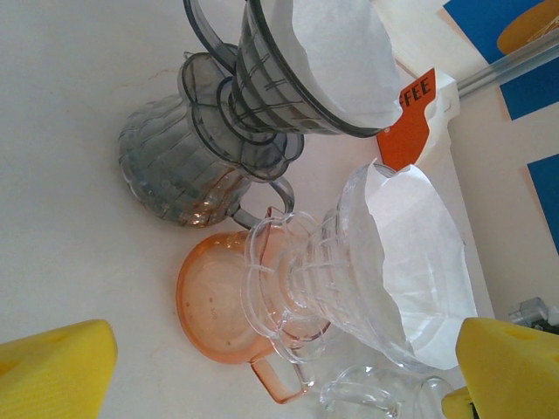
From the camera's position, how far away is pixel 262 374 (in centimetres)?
28.5

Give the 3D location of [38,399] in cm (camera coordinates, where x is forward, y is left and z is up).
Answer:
(6.7, 4.8, -3.8)

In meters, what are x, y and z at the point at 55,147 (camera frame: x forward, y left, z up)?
(0.233, 0.154, 0.042)

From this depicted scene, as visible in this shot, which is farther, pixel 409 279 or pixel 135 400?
pixel 135 400

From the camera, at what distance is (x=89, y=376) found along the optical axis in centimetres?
8.4

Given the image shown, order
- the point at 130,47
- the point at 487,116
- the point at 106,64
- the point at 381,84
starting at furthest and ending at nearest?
the point at 487,116
the point at 130,47
the point at 106,64
the point at 381,84

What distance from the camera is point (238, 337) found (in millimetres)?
283

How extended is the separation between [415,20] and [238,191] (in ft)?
2.008

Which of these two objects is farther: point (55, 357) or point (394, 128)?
point (394, 128)

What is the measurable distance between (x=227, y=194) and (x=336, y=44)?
0.133m

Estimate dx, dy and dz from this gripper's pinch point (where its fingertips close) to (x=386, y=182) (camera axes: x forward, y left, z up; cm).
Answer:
(6.5, -4.8, 4.7)

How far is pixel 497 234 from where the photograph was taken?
75.3 cm

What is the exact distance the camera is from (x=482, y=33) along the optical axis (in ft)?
2.317

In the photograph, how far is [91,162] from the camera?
24.6 centimetres

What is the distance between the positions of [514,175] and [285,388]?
0.720 metres

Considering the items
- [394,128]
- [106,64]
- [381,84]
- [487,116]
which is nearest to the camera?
[381,84]

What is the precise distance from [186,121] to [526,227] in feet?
2.529

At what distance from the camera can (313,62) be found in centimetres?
14.1

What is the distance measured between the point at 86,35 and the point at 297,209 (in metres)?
0.249

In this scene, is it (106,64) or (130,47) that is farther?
(130,47)

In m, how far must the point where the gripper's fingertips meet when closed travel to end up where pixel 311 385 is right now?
0.253

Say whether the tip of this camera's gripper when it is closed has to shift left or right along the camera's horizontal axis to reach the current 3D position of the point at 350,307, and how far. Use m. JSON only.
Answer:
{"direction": "right", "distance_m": 0.029}

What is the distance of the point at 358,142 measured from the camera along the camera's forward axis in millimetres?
519

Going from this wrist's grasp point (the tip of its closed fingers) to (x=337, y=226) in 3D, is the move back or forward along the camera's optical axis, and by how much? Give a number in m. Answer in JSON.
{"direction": "forward", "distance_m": 0.055}

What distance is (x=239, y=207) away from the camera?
0.300 meters

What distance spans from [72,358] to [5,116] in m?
0.213

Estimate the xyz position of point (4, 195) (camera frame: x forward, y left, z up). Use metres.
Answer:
(0.206, 0.167, 0.008)
